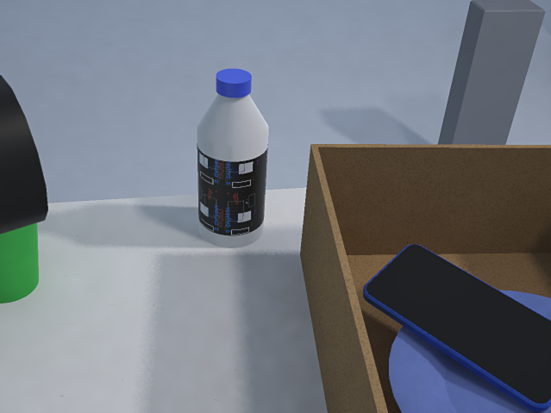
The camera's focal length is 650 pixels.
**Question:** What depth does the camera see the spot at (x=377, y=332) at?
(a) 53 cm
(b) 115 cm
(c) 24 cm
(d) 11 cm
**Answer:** a

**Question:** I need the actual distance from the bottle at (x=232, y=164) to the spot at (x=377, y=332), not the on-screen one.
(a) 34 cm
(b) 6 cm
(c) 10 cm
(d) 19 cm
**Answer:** d

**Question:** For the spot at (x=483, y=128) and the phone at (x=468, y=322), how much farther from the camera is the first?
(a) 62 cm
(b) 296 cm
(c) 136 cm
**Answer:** c

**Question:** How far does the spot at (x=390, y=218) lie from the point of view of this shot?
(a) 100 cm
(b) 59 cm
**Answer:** b

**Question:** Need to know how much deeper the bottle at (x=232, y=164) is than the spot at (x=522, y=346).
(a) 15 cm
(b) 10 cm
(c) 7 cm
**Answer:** b

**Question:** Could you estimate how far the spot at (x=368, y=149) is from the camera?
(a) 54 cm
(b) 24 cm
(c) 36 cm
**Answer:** a

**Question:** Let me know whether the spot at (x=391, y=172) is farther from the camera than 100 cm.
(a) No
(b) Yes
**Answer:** a

